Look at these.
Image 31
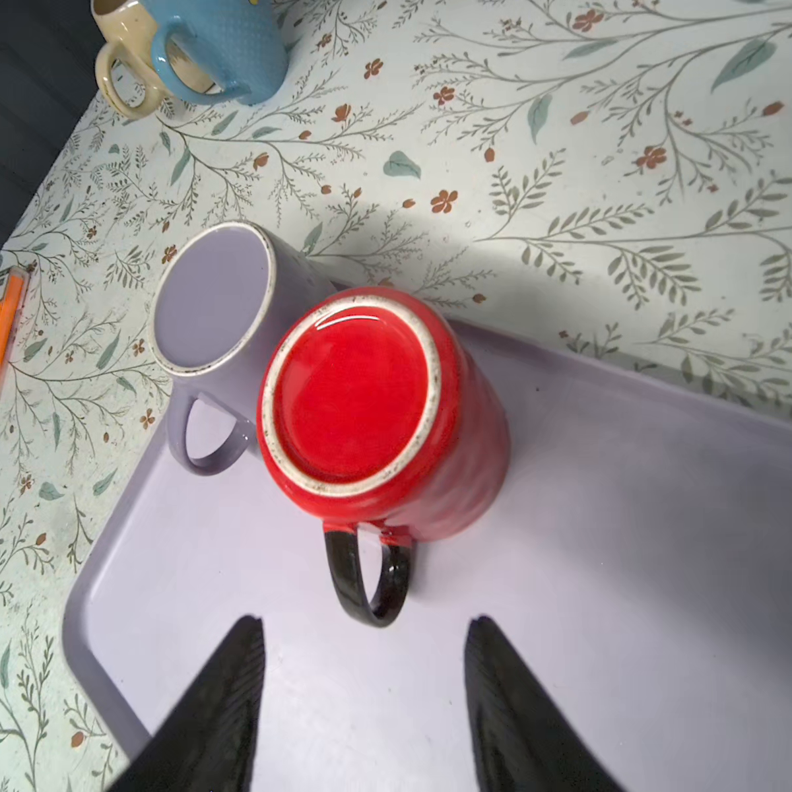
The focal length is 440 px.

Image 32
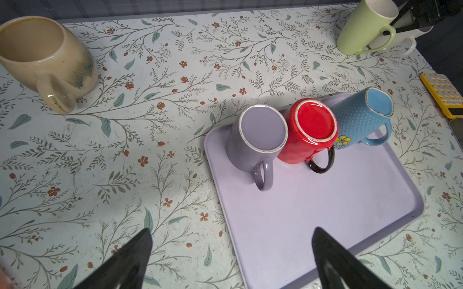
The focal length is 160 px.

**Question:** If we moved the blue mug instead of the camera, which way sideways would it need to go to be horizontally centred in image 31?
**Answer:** Right

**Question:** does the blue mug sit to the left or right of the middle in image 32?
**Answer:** Right

